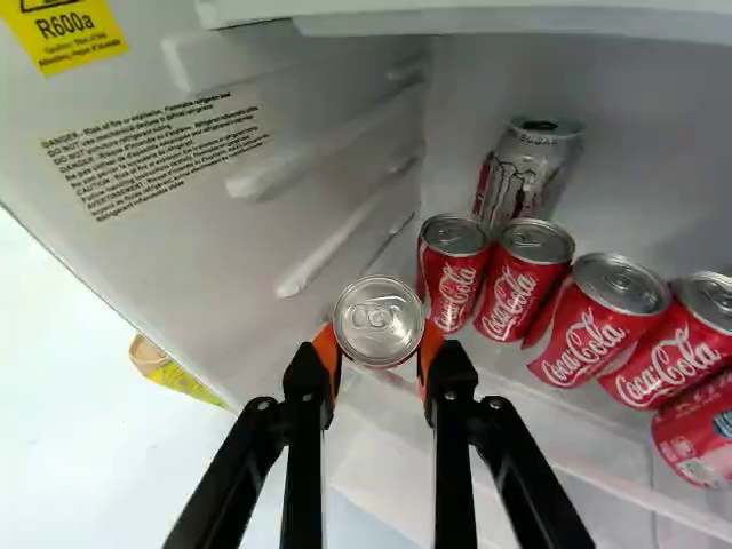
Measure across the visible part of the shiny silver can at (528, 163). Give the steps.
Physical size ~ 10.6 cm
Opposite edges: (496, 234), (549, 119)
Size in pixels = sqrt((549 - 496)**2 + (234 - 119)**2) = 127 px
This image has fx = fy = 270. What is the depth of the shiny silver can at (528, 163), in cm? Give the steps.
Depth = focal length * physical size / size in pixels = 270 * 10.6 / 127 = 22.5 cm
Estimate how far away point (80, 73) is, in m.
0.086
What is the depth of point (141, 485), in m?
0.512
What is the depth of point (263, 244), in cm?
18.0
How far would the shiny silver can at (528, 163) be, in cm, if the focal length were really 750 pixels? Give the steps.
Depth = focal length * physical size / size in pixels = 750 * 10.6 / 127 = 62.6 cm
